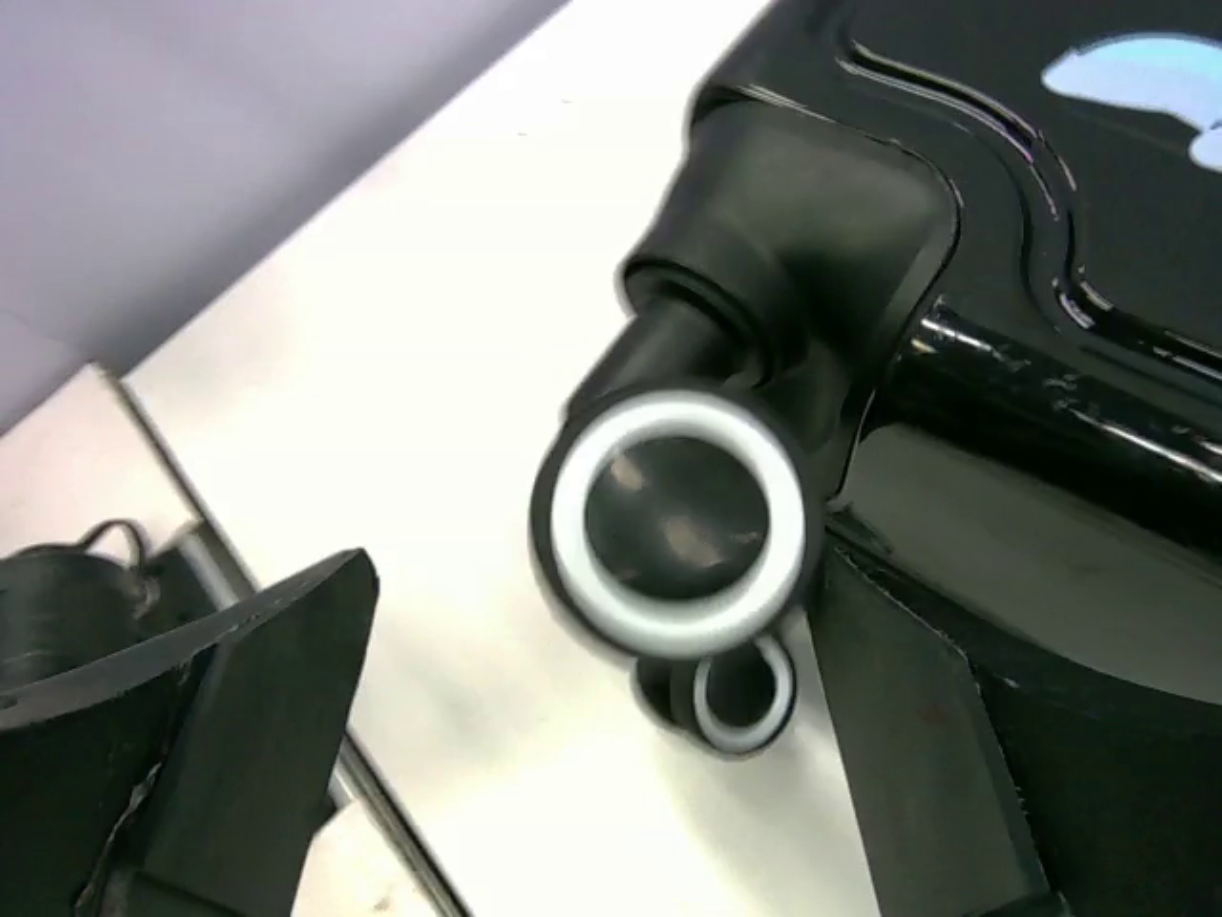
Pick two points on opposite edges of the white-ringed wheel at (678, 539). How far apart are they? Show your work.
True size ≈ 4.7 cm
Edge pixels: (626, 394), (720, 655)
Apparent size = √((720 - 626)² + (655 - 394)²) = 277 px
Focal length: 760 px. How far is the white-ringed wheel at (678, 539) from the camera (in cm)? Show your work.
Depth = focal length × true size / apparent size = 760 × 4.7 / 277 = 12.9 cm
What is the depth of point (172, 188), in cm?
51.4
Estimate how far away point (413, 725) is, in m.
0.376
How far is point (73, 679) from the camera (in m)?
0.085
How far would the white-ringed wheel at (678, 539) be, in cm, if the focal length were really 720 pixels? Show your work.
Depth = focal length × true size / apparent size = 720 × 4.7 / 277 = 12.2 cm
